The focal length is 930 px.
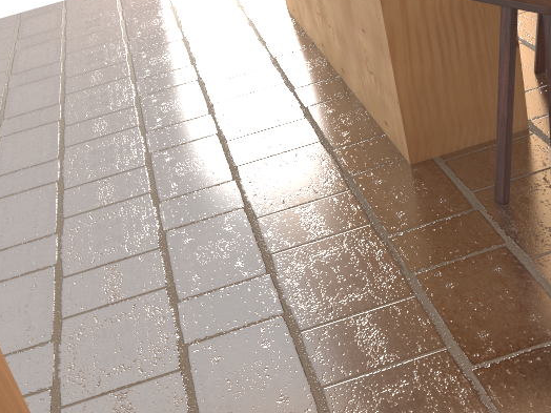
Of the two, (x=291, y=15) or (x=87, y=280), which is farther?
(x=291, y=15)

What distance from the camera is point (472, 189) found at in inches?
143

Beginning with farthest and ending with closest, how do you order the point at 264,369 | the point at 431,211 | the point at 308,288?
the point at 431,211, the point at 308,288, the point at 264,369

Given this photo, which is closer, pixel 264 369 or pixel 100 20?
pixel 264 369

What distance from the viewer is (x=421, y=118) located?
384 cm

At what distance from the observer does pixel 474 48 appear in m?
3.74

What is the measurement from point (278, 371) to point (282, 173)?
1.33 m

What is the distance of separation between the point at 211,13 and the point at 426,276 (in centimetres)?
371

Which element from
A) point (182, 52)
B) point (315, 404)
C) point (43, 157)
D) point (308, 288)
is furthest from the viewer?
point (182, 52)

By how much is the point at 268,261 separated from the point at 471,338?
0.93 m

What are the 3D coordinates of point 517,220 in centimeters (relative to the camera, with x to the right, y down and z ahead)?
(88, 5, 339)

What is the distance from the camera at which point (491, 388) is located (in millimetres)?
2692

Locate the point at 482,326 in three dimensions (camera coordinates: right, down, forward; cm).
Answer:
(65, 37, 293)

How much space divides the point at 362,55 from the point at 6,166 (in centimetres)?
200

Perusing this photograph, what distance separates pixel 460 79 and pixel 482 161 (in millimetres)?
348

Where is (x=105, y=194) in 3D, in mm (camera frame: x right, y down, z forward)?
(-790, -55, 4346)

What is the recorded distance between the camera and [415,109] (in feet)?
12.5

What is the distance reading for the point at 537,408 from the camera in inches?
102

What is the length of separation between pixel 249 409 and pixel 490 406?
2.35 ft

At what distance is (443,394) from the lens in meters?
2.72

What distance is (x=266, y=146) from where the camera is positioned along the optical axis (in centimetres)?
440

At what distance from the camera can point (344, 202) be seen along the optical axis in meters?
3.78

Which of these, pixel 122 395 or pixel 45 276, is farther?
pixel 45 276
